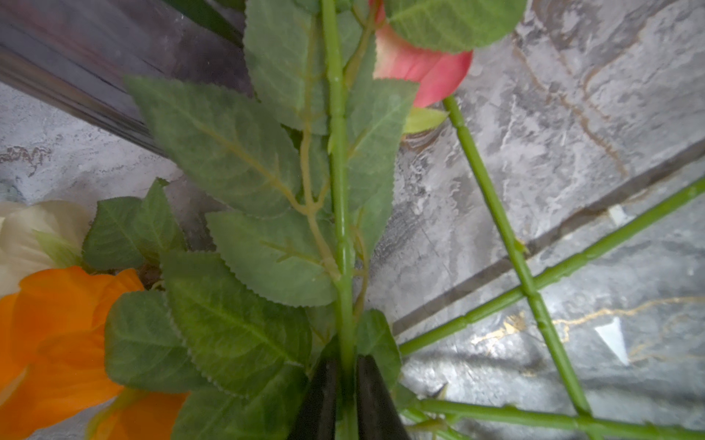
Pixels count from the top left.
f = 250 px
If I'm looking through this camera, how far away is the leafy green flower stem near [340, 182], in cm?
8.0 centimeters

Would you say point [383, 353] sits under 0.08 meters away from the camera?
No

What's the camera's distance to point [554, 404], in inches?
4.4 inches

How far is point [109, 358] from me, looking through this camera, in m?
0.098 meters

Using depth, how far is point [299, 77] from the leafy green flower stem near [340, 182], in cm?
3.2 centimeters

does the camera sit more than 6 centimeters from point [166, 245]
Yes

